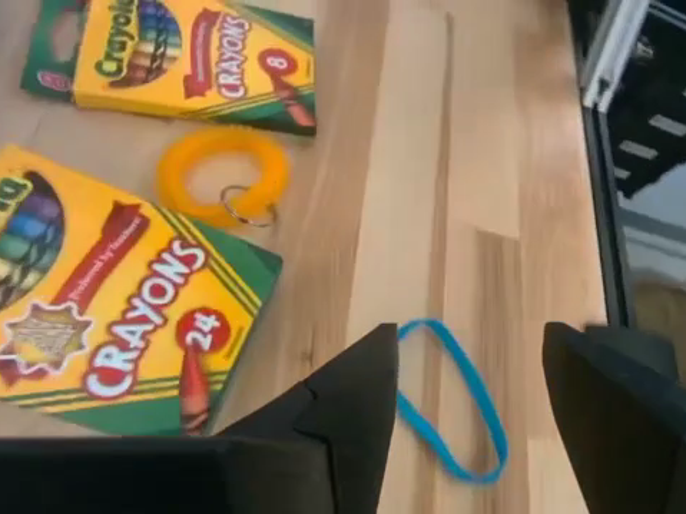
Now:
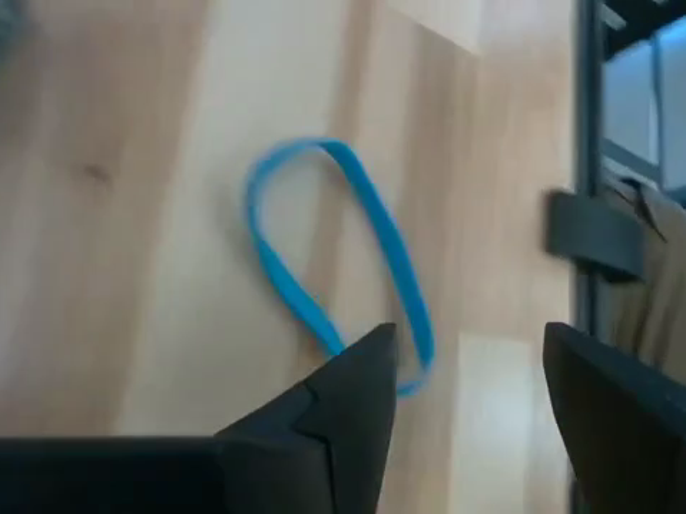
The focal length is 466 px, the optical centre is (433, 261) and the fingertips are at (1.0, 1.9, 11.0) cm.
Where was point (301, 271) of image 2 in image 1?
[419, 405]
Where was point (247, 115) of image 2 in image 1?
[381, 312]
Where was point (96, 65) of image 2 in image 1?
[304, 297]
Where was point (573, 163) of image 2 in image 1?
[604, 300]
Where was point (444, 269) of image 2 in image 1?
[510, 390]
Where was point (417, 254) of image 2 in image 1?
[491, 384]
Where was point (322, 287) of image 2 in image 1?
[432, 414]
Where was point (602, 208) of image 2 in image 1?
[634, 332]
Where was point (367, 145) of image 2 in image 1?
[452, 317]
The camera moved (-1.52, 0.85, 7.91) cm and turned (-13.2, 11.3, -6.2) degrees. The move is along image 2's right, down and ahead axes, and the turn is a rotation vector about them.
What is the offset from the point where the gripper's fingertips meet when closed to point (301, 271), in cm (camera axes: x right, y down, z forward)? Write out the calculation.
In image 1: (419, 405)
Lens distortion: small
With the camera's turn undone = (419, 405) rotated by (13.2, -11.3, 6.2) degrees = (318, 288)
Parallax in x = 318 - 301 = 17 px
Pixels from centre = 318 - 433 = -115 px
Depth = (focal length * move right - pixels from centre * move ahead) / parallax = (466 * (-1.52) - (-115) * 7.91) / 17 = (-708.32 - (-909.65)) / 17 = 201.33 / 17 = 11.8 cm
Right of the camera = (x - centre x) * depth / focal length = (301 - 433) * 11.8 / 466 = -3.3 cm
Down from the camera = (y - centre y) * depth / focal length = (271 - 261) * 11.8 / 466 = 0.3 cm
Offset = (right, down, depth) - fingertips = (-3.3, 0.3, 11.8) - (1.0, 1.9, 11.0) = (-4.3, -1.6, 0.8) cm
Is that point where the fingertips would close? maybe
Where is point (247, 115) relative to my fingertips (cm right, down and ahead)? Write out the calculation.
In image 1: (381, 312)
Lens distortion: small
With the camera's turn undone = (381, 312) rotated by (13.2, -11.3, 6.2) degrees = (284, 192)
Parallax in y = 192 - 115 = 77 px
Pixels from centre = 192 - 261 = -69 px
Depth = (focal length * move down - pixels from centre * move ahead) / parallax = (466 * 0.85 - (-69) * 7.91) / 77 = (396.1 - (-545.79)) / 77 = 941.89 / 77 = 12.2 cm
Right of the camera = (x - centre x) * depth / focal length = (247 - 433) * 12.2 / 466 = -4.9 cm
Down from the camera = (y - centre y) * depth / focal length = (115 - 261) * 12.2 / 466 = -3.8 cm
Offset = (right, down, depth) - fingertips = (-4.9, -3.8, 12.2) - (1.0, 1.9, 11.0) = (-5.9, -5.7, 1.2) cm
Is that point where the fingertips would close? no
